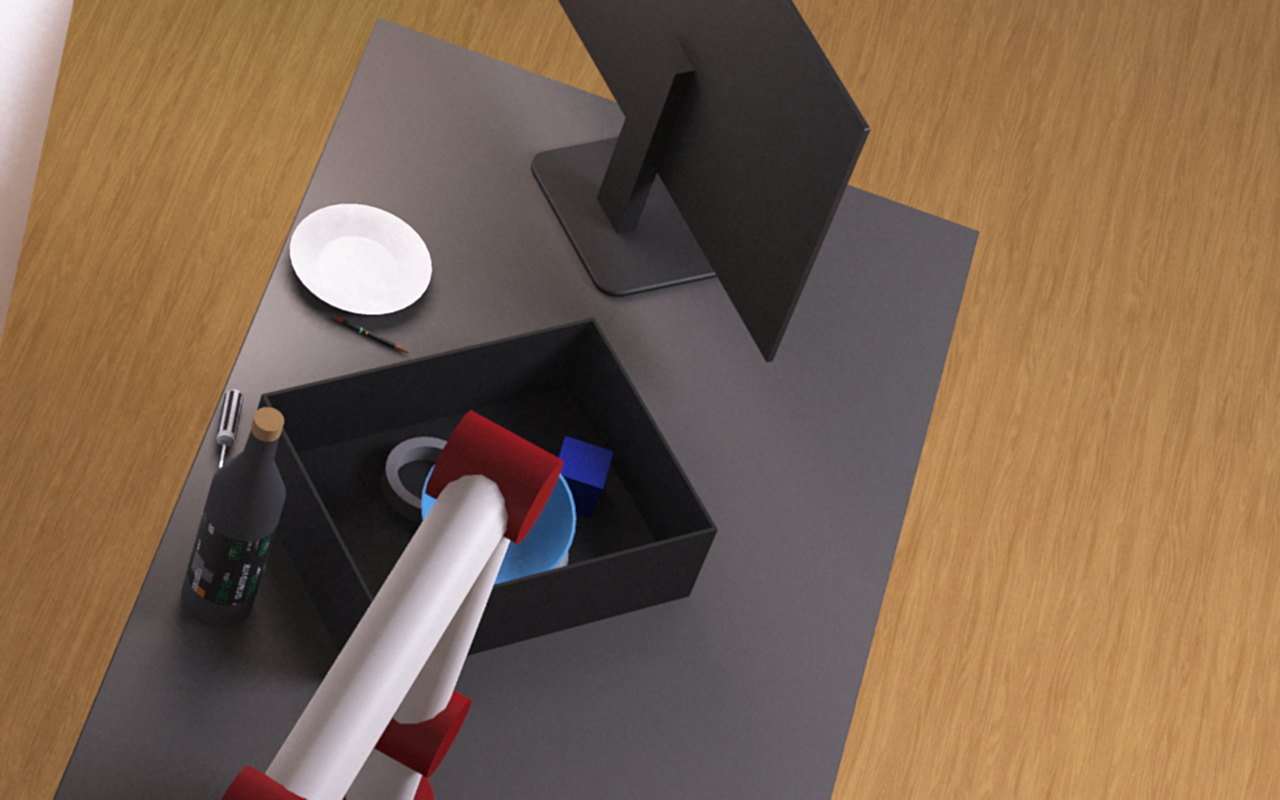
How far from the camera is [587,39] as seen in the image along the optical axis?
5.020m

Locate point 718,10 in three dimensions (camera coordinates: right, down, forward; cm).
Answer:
(8.5, -42.1, 473.2)

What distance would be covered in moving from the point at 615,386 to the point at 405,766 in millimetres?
610

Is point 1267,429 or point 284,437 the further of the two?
point 1267,429

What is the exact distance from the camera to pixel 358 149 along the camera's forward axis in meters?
4.990

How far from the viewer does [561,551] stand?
4582mm

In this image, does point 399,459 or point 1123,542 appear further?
point 1123,542

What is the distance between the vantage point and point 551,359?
4775 millimetres

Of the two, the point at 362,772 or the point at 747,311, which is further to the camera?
the point at 747,311

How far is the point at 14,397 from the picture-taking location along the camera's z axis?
585.5 centimetres

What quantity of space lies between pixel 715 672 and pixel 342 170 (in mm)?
761

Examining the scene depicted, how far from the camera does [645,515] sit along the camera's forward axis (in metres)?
4.739

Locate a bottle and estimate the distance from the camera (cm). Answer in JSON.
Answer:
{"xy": [236, 529], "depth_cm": 439.3}

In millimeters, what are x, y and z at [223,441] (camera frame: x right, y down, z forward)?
(-444, 44, 4660)

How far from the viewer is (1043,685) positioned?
5980 millimetres

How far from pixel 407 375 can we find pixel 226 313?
1.413 meters

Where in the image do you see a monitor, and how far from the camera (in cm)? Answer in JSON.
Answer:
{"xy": [707, 153], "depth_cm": 481.8}

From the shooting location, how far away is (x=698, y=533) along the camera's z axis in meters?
4.599

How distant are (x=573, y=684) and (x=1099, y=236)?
2.177 meters
